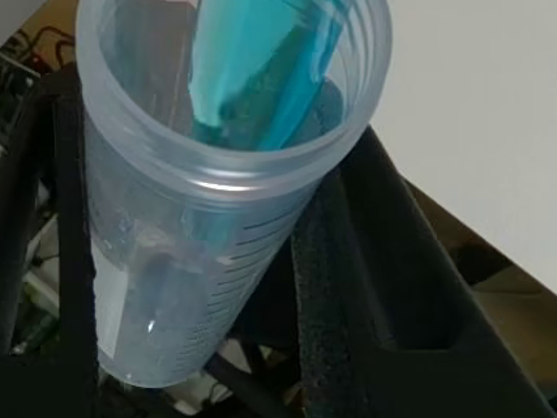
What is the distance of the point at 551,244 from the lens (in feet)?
1.23

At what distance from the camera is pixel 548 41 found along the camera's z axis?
0.29 m

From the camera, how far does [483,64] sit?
311mm

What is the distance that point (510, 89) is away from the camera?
12.36 inches

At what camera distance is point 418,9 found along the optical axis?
306mm

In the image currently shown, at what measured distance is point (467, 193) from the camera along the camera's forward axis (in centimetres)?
37.9
